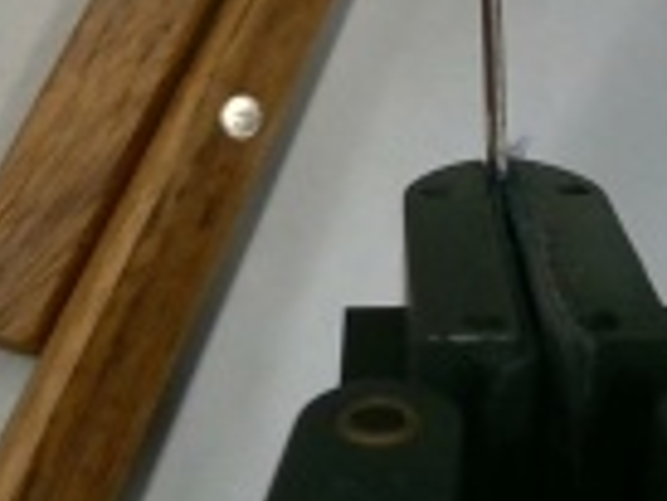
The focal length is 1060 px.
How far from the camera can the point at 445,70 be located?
161 millimetres

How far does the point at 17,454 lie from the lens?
0.132 meters

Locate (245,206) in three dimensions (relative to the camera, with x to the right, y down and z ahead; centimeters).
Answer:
(-1.2, -0.7, 15.5)

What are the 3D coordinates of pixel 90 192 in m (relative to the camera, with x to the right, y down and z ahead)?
(-0.031, -0.008, 0.141)

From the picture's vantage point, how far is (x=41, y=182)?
0.140 m

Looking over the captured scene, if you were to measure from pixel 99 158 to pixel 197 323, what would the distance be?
0.091 feet

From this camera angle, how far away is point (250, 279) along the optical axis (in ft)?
0.505

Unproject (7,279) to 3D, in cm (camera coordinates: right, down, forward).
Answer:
(-4.2, 0.4, 14.0)

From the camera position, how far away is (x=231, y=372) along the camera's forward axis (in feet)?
0.498

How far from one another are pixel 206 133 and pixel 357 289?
0.032m

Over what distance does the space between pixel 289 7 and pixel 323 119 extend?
0.73 inches

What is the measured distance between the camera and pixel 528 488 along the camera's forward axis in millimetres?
75

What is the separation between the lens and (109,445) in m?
0.137

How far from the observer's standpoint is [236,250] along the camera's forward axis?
0.154 meters

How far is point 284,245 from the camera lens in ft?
0.508
